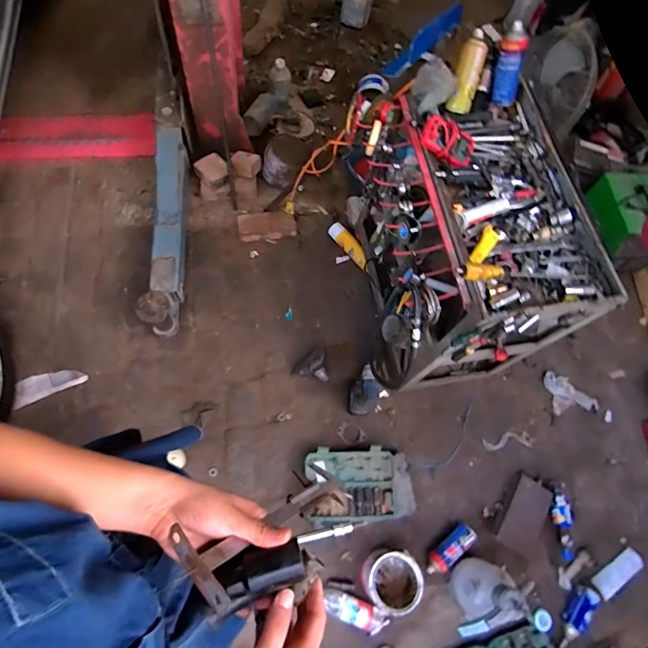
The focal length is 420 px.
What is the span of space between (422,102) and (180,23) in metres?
0.850

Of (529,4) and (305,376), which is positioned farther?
(529,4)

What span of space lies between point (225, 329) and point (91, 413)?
51.4 cm

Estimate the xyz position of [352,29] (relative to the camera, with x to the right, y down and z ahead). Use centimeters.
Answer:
(14.9, -152.8, 218.8)

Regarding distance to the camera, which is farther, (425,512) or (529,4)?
(529,4)

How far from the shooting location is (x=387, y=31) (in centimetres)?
221.9

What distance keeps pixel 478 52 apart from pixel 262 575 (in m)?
1.194

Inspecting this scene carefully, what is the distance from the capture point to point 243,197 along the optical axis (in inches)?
67.76

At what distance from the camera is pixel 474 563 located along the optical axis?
4.033 feet

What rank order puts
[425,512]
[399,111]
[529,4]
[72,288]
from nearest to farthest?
[399,111] → [425,512] → [72,288] → [529,4]

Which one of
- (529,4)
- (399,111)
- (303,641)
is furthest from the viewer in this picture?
(529,4)

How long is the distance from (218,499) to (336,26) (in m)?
2.474

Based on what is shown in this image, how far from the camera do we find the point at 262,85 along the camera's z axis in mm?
2031

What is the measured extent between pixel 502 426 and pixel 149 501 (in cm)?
137.4

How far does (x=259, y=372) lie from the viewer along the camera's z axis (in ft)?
4.952

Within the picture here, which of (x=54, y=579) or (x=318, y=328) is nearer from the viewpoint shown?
(x=54, y=579)

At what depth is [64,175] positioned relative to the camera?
1739mm

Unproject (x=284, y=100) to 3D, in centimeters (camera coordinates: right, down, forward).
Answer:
(-18.3, -104.5, 197.1)

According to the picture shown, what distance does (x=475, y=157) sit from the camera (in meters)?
1.025

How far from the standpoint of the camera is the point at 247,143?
1.753 meters

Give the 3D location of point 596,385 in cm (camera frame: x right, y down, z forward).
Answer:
(104.3, 23.7, 161.2)

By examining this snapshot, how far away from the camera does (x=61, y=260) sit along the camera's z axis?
1.631m

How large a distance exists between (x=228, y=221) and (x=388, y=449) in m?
1.080
